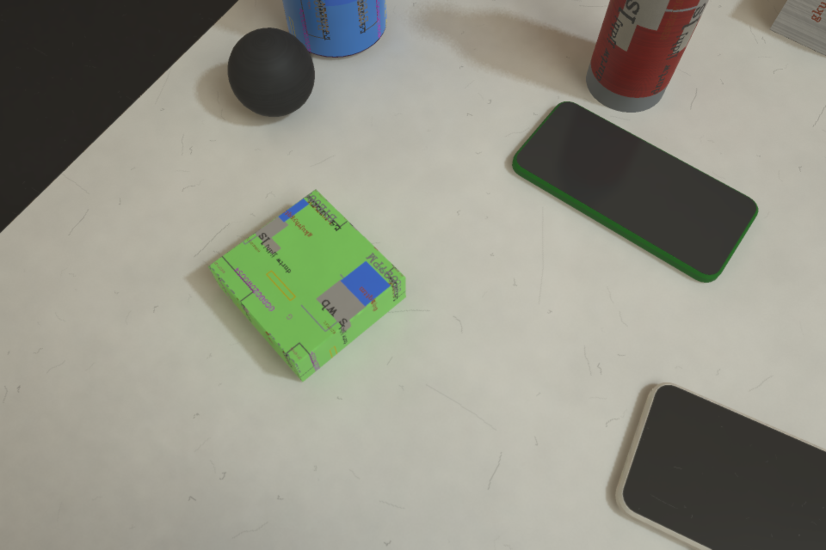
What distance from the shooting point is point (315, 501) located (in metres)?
0.346

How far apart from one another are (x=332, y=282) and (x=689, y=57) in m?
0.318

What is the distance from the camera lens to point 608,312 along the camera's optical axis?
0.395 m

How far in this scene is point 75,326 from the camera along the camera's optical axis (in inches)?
15.40

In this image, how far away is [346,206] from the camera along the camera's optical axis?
0.429 metres

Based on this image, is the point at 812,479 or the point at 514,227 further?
the point at 514,227

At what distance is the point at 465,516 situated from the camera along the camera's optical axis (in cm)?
34.3

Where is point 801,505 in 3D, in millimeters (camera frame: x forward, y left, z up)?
(337, -197, -117)

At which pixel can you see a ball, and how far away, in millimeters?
[271, 72], 416 millimeters

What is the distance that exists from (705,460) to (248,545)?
0.240 m

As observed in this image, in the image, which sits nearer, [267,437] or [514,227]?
[267,437]

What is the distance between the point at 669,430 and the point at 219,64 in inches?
15.23

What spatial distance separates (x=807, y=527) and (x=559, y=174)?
238 mm

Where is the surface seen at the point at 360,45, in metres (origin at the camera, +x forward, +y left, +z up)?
(0.478, 0.037, 0.165)

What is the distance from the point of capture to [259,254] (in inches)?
14.97

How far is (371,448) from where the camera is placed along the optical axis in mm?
359

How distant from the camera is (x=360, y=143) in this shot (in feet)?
1.481

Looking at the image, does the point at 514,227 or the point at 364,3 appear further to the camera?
the point at 364,3
